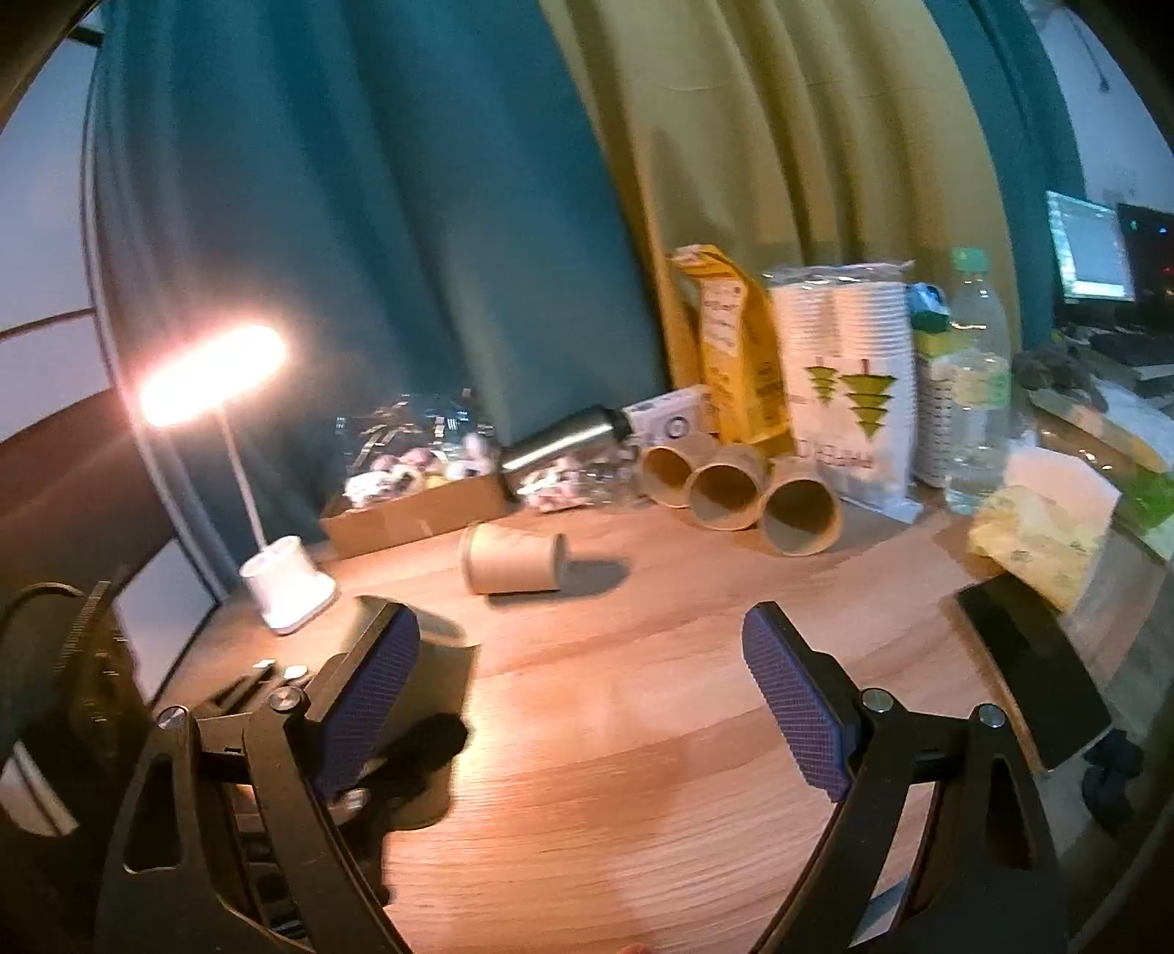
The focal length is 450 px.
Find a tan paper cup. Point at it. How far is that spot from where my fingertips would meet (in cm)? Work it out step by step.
Where the fingertips would meet: at (583, 606), depth ≈ 12.9 cm
Tan paper cup: at (499, 558), depth ≈ 39.9 cm
Forward = object depth - fingertip depth = 39.9 - 12.9 = 27.0 cm
Right of the fingertips ≈ -7.3 cm
Down from the fingertips ≈ 3.2 cm
Total distance = √(forward² + right² + down²) = √(27.0² + (-7.3)² + 3.2²) = 28.2 cm
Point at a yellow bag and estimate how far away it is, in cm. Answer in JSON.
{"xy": [739, 349], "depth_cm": 43.5}
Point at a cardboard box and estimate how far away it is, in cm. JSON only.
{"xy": [446, 508], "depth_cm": 55.3}
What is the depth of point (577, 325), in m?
0.554
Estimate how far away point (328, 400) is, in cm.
55.9
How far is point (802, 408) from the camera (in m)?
0.400
